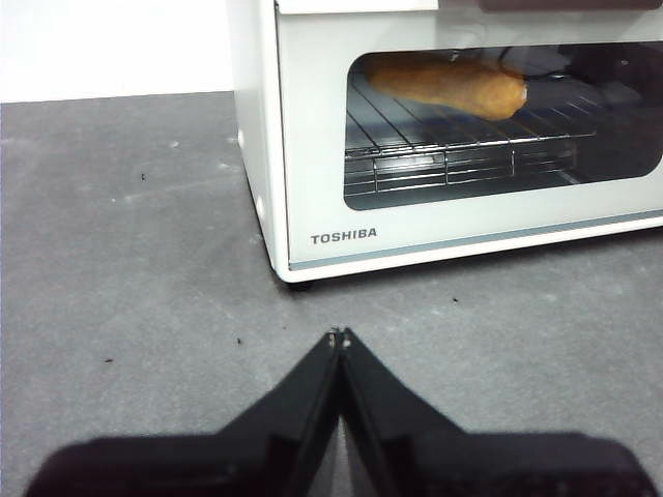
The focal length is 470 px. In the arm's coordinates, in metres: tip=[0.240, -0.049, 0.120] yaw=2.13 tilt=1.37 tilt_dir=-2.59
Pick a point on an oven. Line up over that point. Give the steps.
Oven: at (311, 134)
Going straight down, the gripper lands: below the picture
Error right in the picture ≈ -0.015 m
Error up in the picture ≈ 0.147 m
Picture right, in the arm's axes = (cos(yaw), sin(yaw)) = (cos(2.13), sin(2.13)) = (-0.531, 0.848)
Picture up, in the arm's axes = (-sin(yaw), cos(yaw)) = (-0.848, -0.531)
Move = error right × picture right + error up × picture up = -0.015 × (-0.531, 0.848) + 0.147 × (-0.848, -0.531) = (-0.117, -0.091) m
Goal = tip + move = (0.240, -0.049) + (-0.117, -0.091) = (0.123, -0.140) m
Distance to move = √((-0.117)² + (-0.091)²) = 0.148 m
Lined up before moving (within 0.02 m)? 0.148 ≥ 0.02, so no
